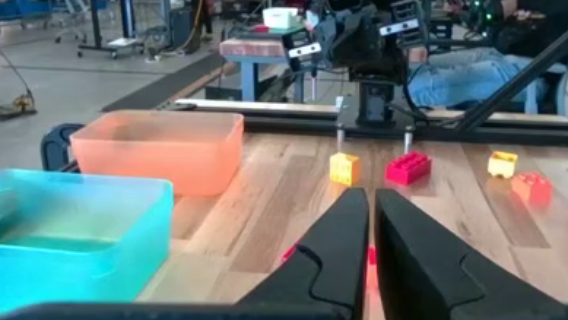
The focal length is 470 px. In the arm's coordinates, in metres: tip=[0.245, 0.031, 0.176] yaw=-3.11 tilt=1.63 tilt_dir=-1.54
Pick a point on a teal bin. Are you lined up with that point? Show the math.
Teal bin: pixel (47, 257)
Going straight down, the gripper lands: below the picture
Error right in the picture ≈ -0.209 m
Error up in the picture ≈ 0.189 m
Picture right, in the arm's axes = (cos(yaw), sin(yaw)) = (cos(-3.11), sin(-3.11)) = (-1.000, -0.032)
Picture up, in the arm's axes = (-sin(yaw), cos(yaw)) = (0.032, -1.000)
Move = error right × picture right + error up × picture up = -0.209 × (-1.000, -0.032) + 0.189 × (0.032, -1.000) = (0.215, -0.182) m
New position = tip + move = (0.245, 0.031) + (0.215, -0.182) = (0.460, -0.151) m
Distance to move = √(0.215² + (-0.182)²) = 0.282 m
Lined up (within 0.02 m)? 0.282 ≥ 0.02, so no
